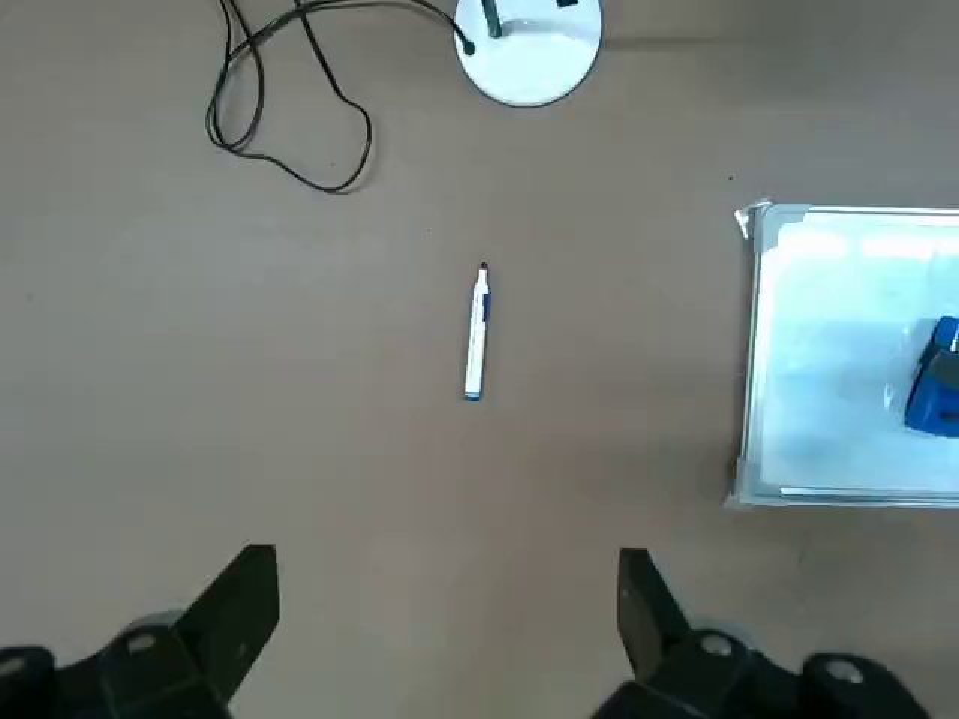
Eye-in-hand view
The fingertips would draw level with the marker located at x=481, y=291 after a forward move of 43.1 cm.
The planar move that aligns the end effector with the marker located at x=481, y=291 is 0.1 cm to the right and 7.2 cm up.
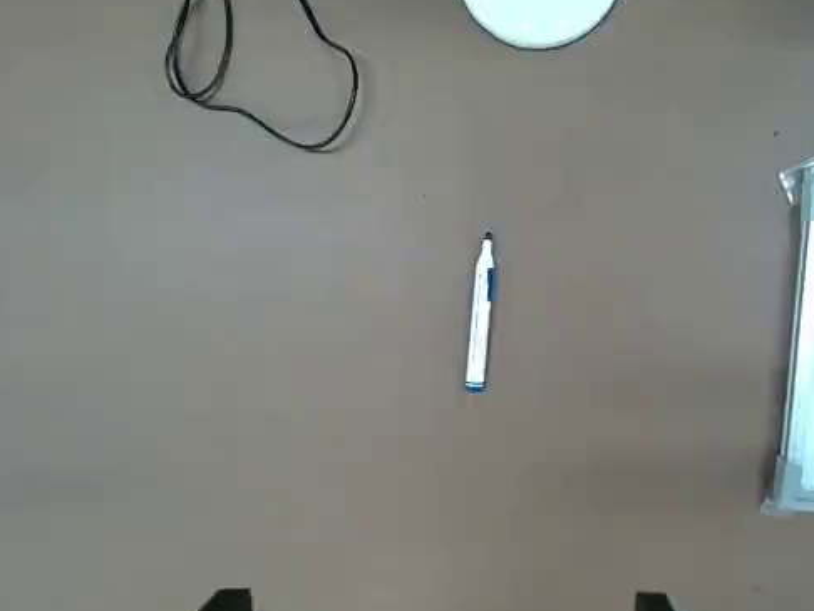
The fingertips would draw level with the white marker after a forward move of 41.9 cm.
The planar move that aligns the end effector with the white marker is 0.4 cm to the right and 10.6 cm up.
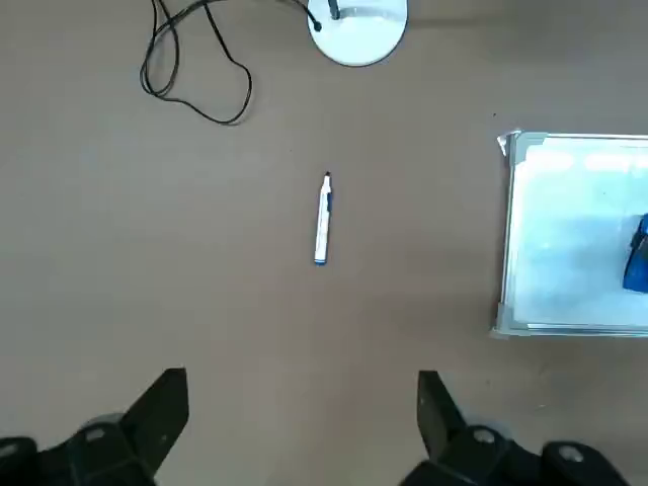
The fingertips would draw level with the marker after a forward move of 43.3 cm.
The planar move that aligns the end effector with the marker is 0.0 cm to the right and 7.8 cm up.
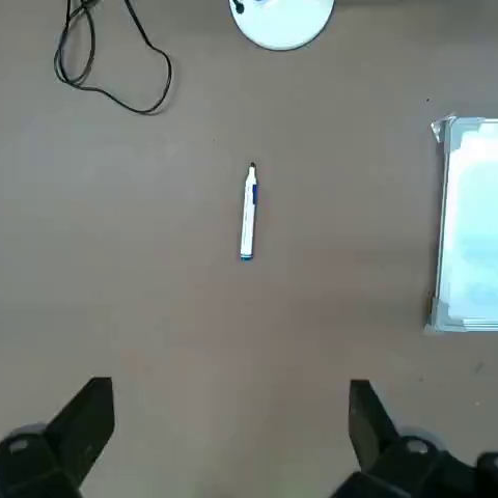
The fingertips would draw level with the white marker after a forward move of 42.3 cm.
